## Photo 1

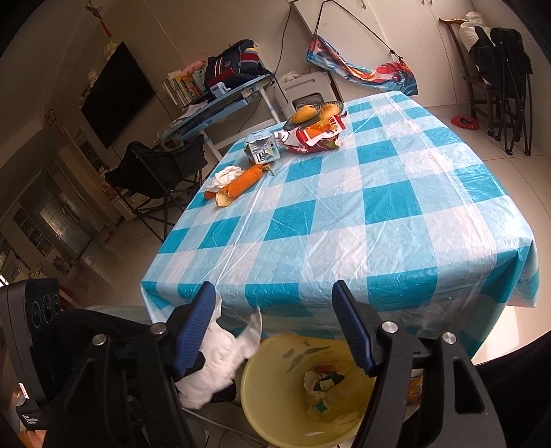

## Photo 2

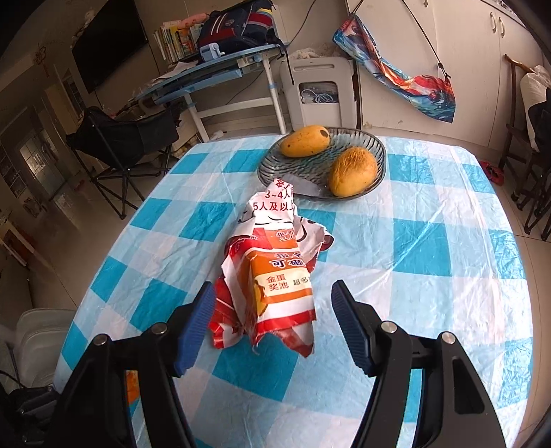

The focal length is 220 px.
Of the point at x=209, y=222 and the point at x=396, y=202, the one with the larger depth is the point at x=209, y=222.
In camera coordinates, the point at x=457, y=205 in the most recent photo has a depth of 163 mm.
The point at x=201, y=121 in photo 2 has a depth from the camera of 1297 mm.
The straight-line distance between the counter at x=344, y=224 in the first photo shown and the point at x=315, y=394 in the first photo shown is 426 mm.
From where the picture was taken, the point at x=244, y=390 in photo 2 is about 112 mm away.
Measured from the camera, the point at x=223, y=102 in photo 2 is 1282 mm away.
